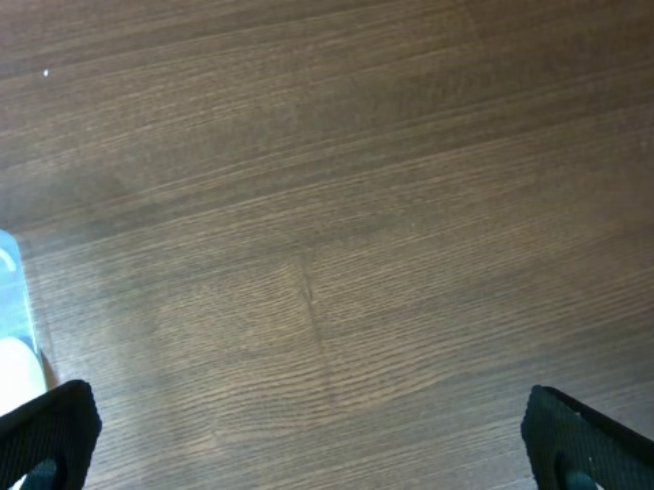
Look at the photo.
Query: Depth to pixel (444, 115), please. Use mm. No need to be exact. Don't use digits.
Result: three hundred four millimetres
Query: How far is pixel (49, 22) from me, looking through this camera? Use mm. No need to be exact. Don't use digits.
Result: three hundred six millimetres
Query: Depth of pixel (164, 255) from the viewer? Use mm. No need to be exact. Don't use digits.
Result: two hundred seventy-eight millimetres
